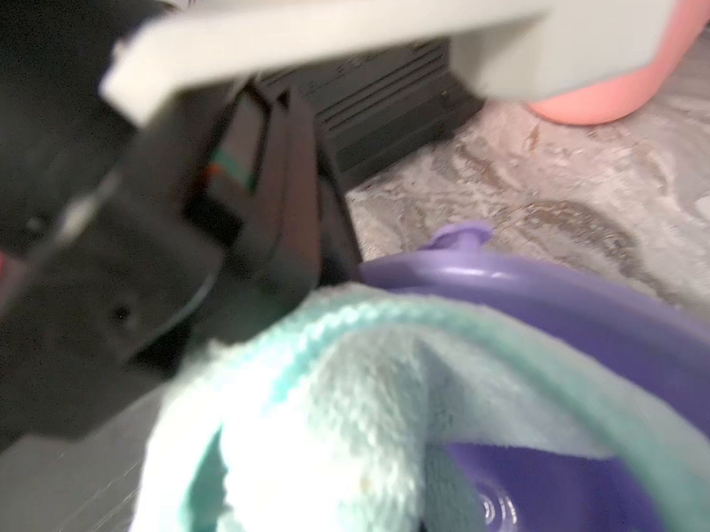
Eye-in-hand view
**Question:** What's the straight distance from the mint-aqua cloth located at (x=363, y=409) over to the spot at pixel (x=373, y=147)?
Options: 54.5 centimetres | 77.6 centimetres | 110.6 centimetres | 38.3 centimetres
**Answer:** 38.3 centimetres

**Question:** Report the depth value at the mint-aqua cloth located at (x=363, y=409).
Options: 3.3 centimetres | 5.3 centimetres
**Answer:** 5.3 centimetres

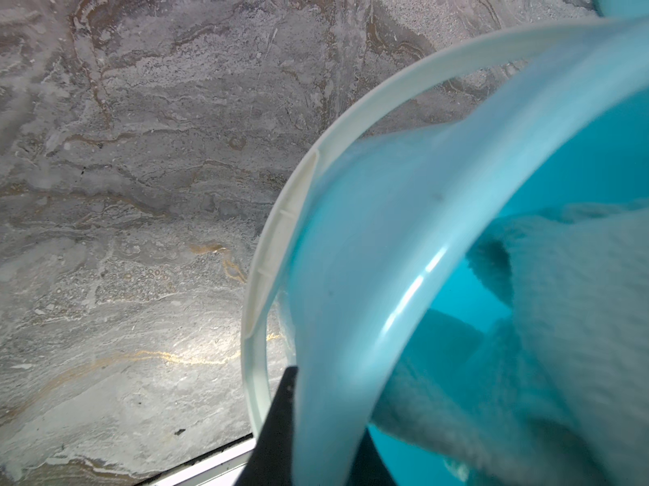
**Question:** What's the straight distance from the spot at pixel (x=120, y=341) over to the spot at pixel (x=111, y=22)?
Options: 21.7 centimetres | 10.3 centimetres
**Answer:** 21.7 centimetres

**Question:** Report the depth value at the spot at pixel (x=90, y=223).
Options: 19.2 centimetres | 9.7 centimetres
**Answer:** 19.2 centimetres

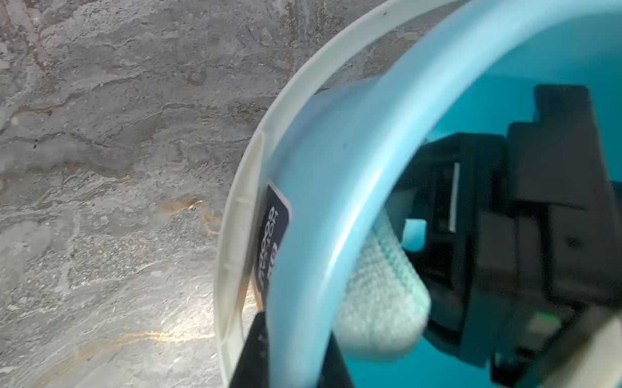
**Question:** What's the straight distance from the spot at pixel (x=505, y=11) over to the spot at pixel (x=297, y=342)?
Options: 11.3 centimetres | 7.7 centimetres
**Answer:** 7.7 centimetres

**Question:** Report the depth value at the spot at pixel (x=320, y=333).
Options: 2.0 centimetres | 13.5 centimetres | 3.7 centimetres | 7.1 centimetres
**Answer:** 7.1 centimetres

